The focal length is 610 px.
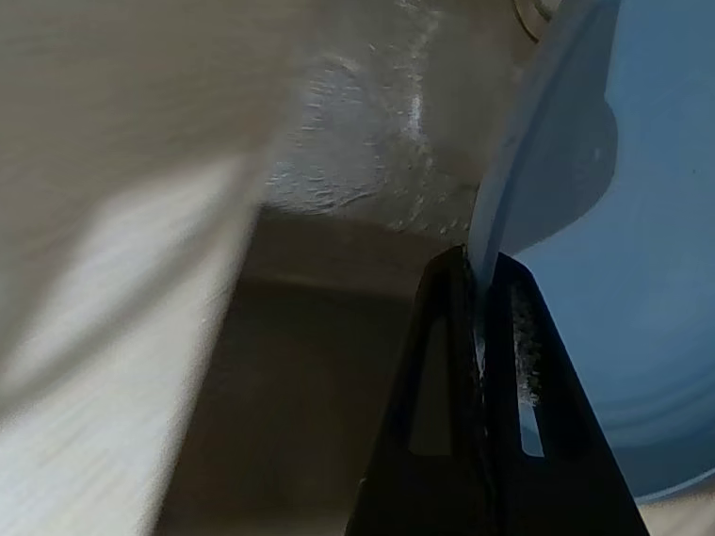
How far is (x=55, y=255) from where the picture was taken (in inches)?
5.59

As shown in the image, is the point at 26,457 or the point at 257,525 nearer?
the point at 26,457

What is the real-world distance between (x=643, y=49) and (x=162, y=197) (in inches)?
4.34

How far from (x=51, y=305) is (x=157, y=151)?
4.3 centimetres

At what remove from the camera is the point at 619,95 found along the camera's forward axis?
0.128 meters

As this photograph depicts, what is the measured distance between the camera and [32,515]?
17.1 centimetres

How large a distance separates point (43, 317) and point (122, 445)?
0.154ft

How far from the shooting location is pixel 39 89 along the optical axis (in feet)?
0.416

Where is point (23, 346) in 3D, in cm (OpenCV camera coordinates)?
(-7.7, 1.8, 14.7)

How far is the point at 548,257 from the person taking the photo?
0.140 m

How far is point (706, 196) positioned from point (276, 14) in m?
0.117

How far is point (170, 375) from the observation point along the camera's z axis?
0.168m

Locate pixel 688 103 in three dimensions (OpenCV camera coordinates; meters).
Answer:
(0.077, -0.038, 0.137)

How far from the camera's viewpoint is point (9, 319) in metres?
0.143

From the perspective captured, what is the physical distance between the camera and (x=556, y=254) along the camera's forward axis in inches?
5.56

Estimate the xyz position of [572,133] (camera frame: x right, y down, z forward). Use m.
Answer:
(0.045, -0.028, 0.127)

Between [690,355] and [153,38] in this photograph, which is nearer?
[153,38]

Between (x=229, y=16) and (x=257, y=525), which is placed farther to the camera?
(x=257, y=525)

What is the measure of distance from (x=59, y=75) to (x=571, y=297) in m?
0.124

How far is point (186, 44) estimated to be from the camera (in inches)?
5.31

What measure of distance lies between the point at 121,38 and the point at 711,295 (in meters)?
0.170
